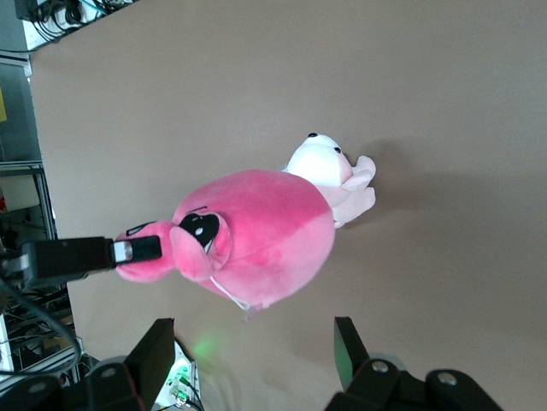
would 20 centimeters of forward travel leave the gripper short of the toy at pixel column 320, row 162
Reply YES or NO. YES
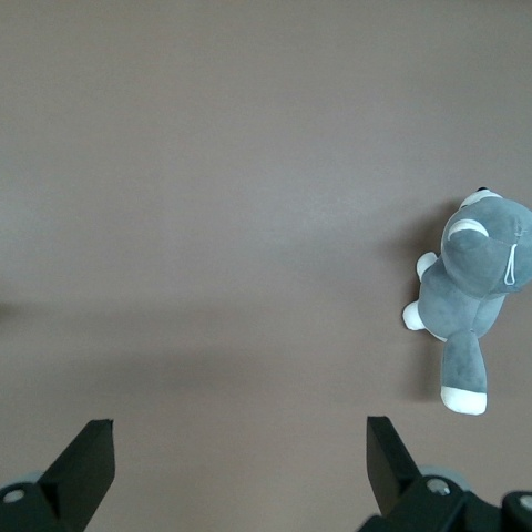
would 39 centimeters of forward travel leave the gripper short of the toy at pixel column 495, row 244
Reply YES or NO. NO
